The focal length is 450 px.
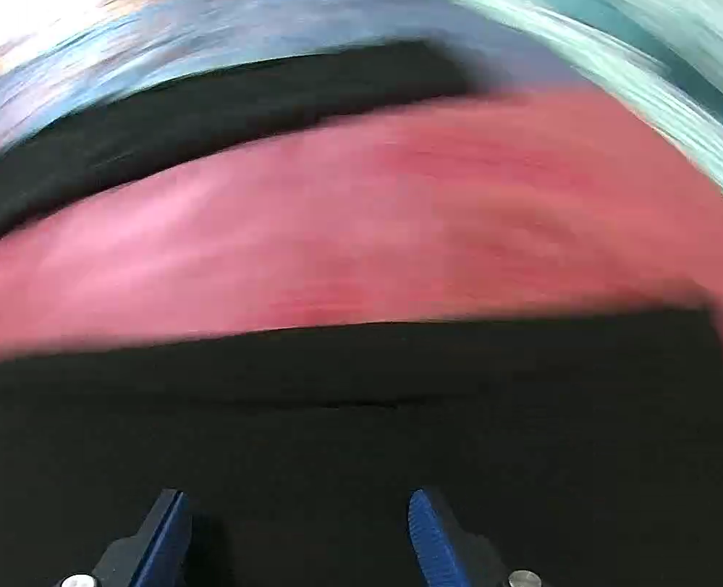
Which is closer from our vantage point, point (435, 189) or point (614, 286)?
point (614, 286)

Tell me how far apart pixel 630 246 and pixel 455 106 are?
164 millimetres

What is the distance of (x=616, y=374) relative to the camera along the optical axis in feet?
0.526

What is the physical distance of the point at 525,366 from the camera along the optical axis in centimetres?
16.4

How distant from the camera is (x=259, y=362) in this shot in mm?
168

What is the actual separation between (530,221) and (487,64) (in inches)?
8.91

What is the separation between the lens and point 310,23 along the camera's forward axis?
1.512ft

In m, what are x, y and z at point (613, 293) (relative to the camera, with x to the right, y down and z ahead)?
(0.118, -0.006, 0.186)

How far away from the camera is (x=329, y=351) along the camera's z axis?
171 millimetres

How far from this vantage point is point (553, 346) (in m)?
0.169

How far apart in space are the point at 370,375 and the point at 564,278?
0.103 meters

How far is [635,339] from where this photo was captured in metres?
0.170

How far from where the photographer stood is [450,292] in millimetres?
189

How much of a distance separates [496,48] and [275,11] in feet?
1.007

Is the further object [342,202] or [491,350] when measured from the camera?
[342,202]

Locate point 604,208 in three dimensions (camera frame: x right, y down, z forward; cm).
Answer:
(13.8, -5.4, 22.5)

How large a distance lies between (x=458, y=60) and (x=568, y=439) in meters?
0.344

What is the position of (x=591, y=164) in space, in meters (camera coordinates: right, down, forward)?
(0.149, -0.088, 0.254)

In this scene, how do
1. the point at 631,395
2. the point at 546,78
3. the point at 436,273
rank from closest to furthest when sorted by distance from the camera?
1. the point at 631,395
2. the point at 436,273
3. the point at 546,78

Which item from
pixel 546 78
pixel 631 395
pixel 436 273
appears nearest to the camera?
pixel 631 395

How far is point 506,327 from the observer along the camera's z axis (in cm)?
17.6

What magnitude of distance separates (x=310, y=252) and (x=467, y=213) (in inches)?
3.24

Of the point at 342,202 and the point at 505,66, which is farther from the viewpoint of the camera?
the point at 505,66
